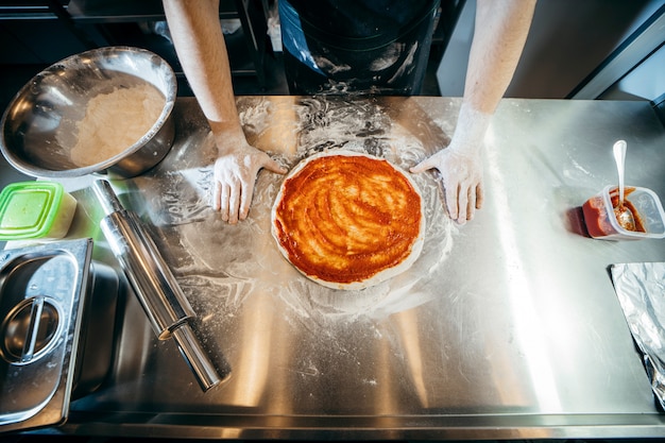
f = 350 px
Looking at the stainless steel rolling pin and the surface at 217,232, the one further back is the surface at 217,232.
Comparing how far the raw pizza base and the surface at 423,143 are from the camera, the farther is the surface at 423,143.
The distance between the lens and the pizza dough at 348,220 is 76.5 cm.
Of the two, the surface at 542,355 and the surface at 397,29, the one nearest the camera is the surface at 542,355.
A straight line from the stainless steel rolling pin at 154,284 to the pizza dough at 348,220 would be 40.1 cm long.
